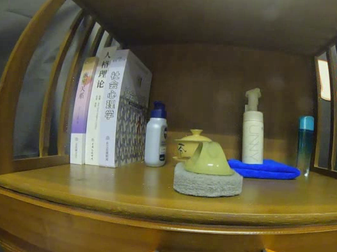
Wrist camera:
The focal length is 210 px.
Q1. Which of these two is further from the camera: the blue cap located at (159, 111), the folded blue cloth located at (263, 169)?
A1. the blue cap

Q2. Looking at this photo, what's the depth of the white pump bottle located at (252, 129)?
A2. 15.8 in

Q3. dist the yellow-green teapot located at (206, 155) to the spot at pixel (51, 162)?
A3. 10.8 in

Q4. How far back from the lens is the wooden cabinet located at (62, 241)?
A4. 5.5 in

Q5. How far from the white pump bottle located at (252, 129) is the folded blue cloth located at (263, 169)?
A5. 4.7 in

